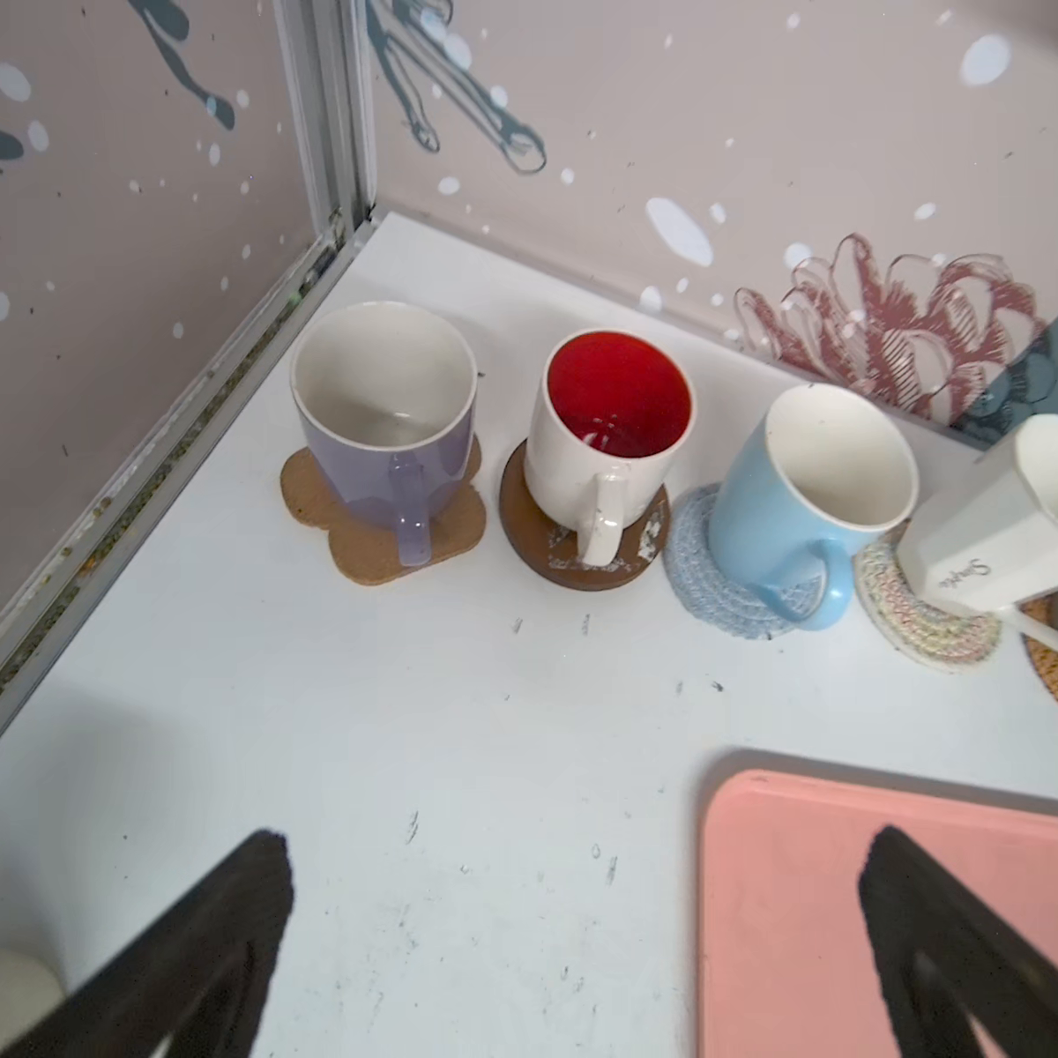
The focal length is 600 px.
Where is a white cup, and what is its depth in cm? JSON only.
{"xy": [613, 406], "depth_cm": 35.6}
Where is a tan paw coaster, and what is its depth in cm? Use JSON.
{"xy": [360, 545], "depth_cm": 33.6}
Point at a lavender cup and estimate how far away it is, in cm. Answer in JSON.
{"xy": [383, 365], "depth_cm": 33.3}
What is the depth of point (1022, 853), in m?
0.335
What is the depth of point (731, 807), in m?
0.313
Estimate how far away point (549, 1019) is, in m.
0.260
